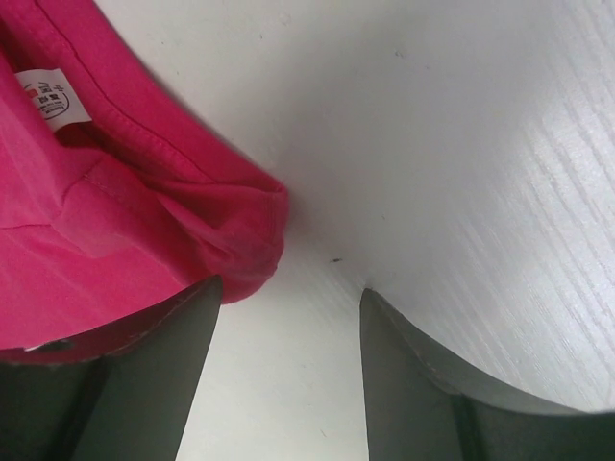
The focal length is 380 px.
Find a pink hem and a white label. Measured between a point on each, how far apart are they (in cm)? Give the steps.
Pink hem: pixel (239, 239), depth: about 13.2 cm
White label: pixel (53, 95), depth: about 13.1 cm
Difference across the image: about 8.3 cm
Depth difference = 13.2 - 13.1 = 0.1 cm
Total distance = sqrt(difference across the image^2 + depth difference^2) = sqrt(8.3^2 + 0.1^2) = 8.3 cm
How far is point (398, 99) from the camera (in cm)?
10.5
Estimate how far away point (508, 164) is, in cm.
10.4
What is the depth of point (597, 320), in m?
0.122
